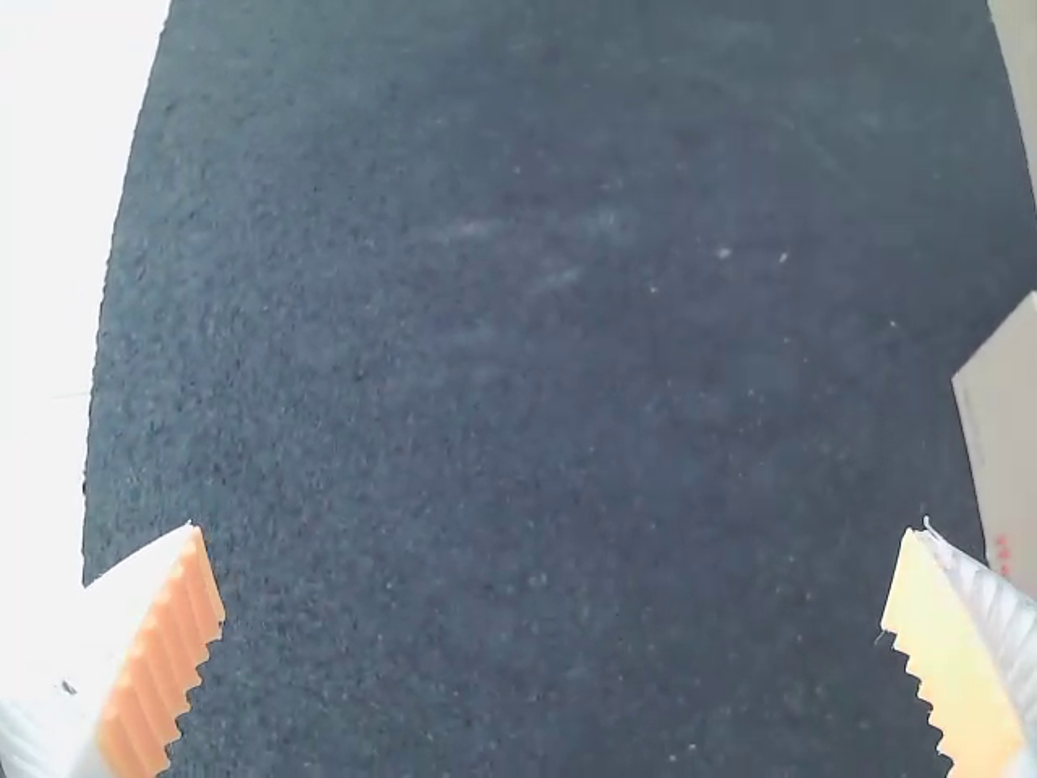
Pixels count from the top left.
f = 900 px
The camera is 33.3 cm above the tabletop.
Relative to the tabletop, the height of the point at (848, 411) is 0.0 cm.
